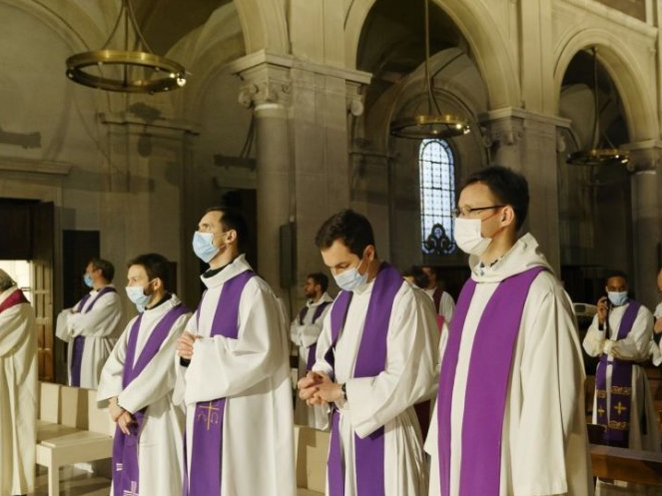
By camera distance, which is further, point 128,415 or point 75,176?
point 75,176

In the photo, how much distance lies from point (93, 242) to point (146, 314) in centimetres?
1010

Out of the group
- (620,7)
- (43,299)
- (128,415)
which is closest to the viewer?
(128,415)

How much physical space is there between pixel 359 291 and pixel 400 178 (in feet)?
54.4

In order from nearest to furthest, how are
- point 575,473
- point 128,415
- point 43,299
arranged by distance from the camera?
point 575,473 → point 128,415 → point 43,299

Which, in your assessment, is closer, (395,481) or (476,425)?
(476,425)

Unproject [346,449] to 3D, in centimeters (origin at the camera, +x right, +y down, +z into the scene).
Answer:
(7, 89, 373)

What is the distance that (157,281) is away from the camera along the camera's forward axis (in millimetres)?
5083

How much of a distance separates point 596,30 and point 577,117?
852cm

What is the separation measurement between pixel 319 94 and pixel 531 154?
15.5 ft

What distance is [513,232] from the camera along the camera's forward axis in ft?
9.74

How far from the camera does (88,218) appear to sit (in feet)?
48.5

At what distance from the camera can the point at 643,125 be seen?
17433mm

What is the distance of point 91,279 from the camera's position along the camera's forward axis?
911 cm

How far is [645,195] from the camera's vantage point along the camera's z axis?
1738 centimetres

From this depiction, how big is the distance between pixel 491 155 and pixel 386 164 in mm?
5261

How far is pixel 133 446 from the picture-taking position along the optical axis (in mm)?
4879

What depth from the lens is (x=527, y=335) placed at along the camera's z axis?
2768 millimetres

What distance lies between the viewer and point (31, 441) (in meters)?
6.76

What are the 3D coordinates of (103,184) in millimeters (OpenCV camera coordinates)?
(-3852, -1087, 14954)

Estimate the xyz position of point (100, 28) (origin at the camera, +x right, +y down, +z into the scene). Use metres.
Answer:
(-3.85, -3.70, 14.80)

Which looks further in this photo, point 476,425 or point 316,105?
point 316,105

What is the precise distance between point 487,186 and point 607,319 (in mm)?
4851
